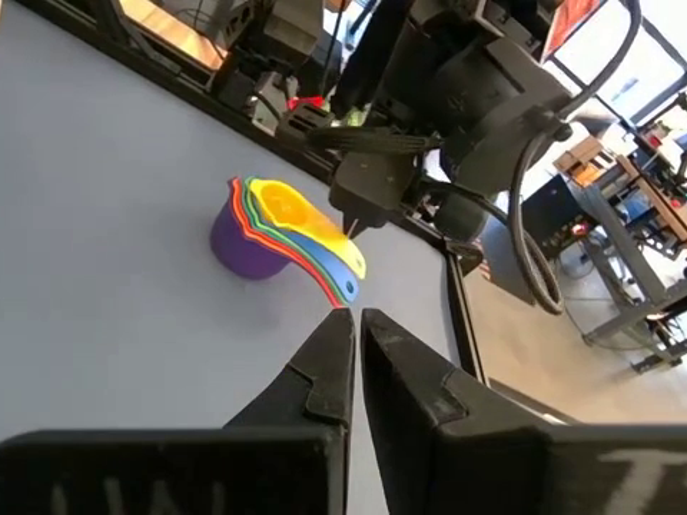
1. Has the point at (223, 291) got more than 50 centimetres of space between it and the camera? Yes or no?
no
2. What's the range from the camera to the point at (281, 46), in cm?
around 49.5 centimetres
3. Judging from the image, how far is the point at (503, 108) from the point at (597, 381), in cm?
around 302.5 centimetres
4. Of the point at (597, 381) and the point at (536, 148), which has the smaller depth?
the point at (536, 148)
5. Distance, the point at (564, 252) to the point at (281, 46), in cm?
around 360.5 centimetres
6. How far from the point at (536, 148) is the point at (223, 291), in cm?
around 26.6 centimetres
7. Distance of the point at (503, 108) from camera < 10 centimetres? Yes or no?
no
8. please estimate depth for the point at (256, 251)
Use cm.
around 40.2 centimetres
